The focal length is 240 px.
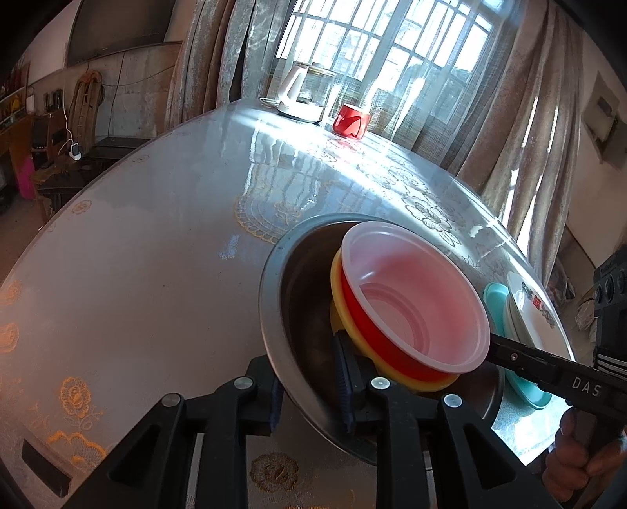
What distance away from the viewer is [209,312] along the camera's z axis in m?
0.146

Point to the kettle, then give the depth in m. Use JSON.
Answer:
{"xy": [301, 91], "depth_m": 0.520}

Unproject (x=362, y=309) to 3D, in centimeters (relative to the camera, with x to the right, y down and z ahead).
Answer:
(2.2, 1.6, 10.5)

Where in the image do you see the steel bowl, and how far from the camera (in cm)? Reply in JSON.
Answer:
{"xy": [273, 297], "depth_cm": 11.0}

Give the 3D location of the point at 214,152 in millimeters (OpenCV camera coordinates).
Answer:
(-143, -176, 300)

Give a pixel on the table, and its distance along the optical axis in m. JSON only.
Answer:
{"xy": [137, 254], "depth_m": 0.154}

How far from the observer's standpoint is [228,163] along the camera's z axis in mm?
287

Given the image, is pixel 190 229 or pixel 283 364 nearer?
pixel 283 364

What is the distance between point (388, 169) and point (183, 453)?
0.564 metres

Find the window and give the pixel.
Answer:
(375, 46)

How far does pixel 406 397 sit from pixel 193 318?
0.425 ft

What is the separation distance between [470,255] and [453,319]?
0.257 meters

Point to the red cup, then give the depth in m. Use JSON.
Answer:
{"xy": [351, 121], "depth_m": 0.527}

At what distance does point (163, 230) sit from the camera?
178 millimetres

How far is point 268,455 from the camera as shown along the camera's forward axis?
100 millimetres

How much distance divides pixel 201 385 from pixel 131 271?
101 mm

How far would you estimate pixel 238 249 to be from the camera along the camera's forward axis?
190 millimetres

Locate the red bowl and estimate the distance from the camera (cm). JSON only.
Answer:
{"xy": [380, 340], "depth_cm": 9.8}

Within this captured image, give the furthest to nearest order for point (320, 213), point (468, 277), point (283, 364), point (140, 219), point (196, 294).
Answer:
1. point (468, 277)
2. point (320, 213)
3. point (140, 219)
4. point (196, 294)
5. point (283, 364)

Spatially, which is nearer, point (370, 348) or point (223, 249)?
point (370, 348)

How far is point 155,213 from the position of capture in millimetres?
187

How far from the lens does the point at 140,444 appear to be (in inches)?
1.68

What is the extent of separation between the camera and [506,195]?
2.568 feet
